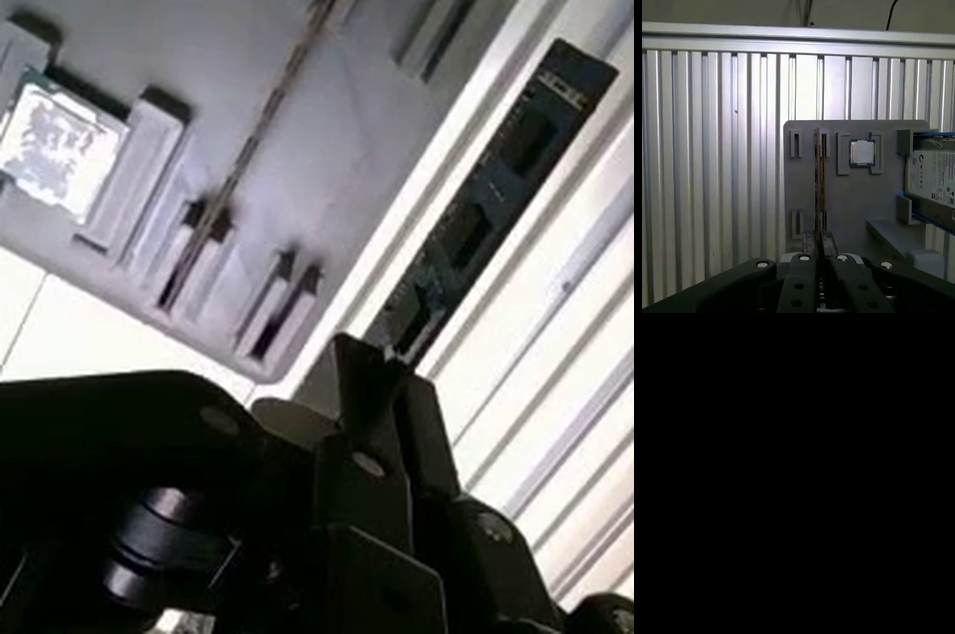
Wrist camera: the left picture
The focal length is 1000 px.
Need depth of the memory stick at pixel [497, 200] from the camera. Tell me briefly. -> I'd estimate 147 millimeters.
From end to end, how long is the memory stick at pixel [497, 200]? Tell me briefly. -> 51 millimeters or so.
